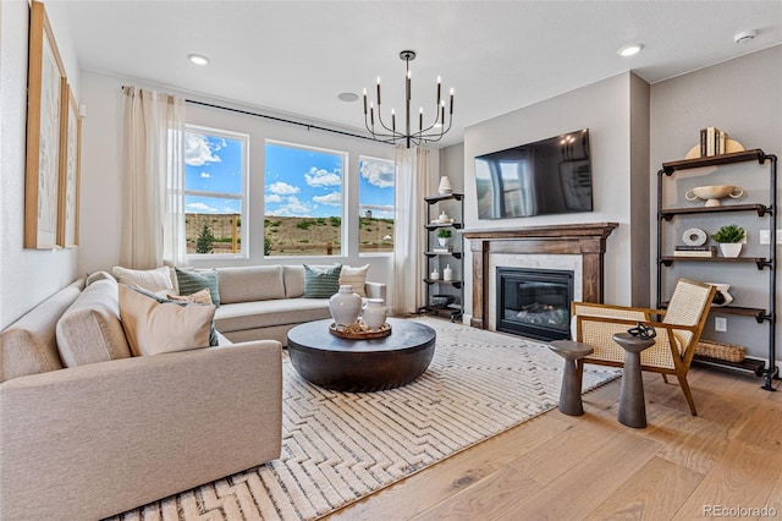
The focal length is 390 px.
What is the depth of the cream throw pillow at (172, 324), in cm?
161.4
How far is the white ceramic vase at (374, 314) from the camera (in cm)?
293.8
